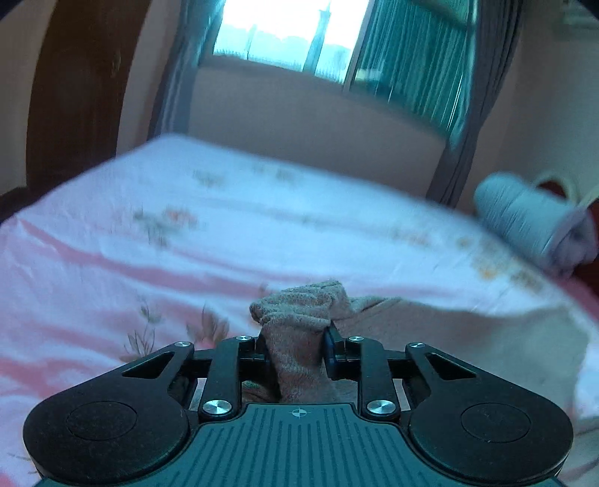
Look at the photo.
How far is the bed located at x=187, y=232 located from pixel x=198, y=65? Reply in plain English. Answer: They're about 130.0 cm apart.
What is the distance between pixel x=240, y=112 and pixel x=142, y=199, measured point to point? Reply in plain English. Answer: I get 112.8 cm.
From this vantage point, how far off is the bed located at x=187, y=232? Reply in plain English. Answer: It's roughly 30.4 cm from the lens.
